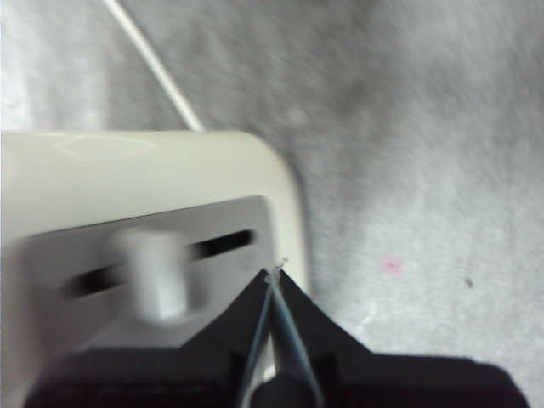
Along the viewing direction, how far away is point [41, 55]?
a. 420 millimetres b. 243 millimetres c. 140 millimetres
a
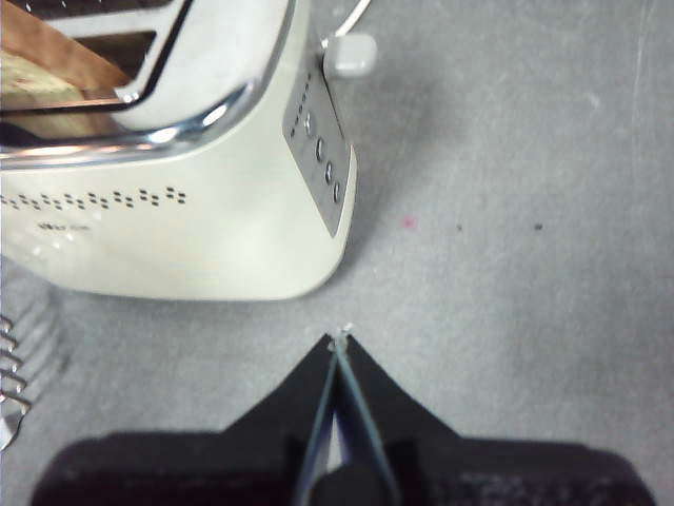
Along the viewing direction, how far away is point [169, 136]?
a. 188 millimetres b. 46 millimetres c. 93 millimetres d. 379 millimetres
a
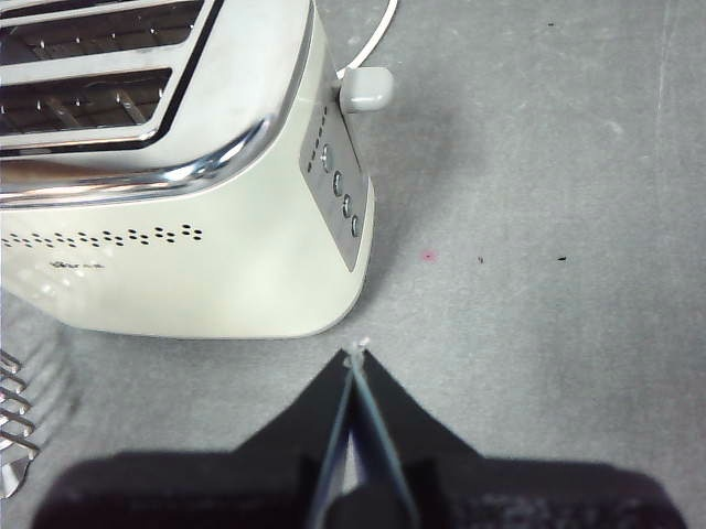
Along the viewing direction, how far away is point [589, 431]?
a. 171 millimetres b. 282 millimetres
b
